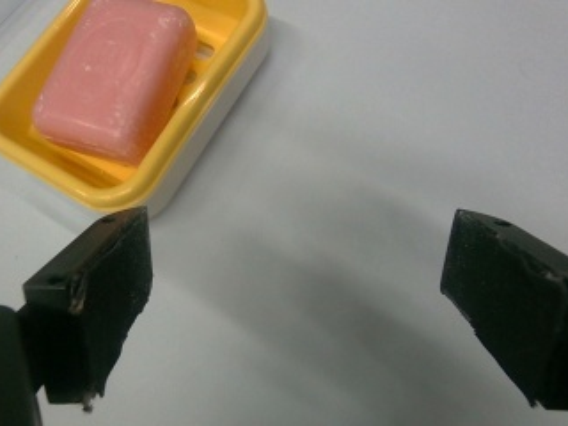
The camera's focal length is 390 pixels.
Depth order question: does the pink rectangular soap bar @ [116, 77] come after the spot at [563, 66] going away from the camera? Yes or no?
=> No
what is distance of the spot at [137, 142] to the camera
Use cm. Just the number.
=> 15.9
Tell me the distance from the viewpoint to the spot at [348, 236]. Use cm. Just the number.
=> 17.9
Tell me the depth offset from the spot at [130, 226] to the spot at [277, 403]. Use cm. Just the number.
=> 7.2
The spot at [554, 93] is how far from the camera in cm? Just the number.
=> 19.7
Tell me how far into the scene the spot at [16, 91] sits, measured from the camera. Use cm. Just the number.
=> 17.2
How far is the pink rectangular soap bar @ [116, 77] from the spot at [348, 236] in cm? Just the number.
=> 12.4
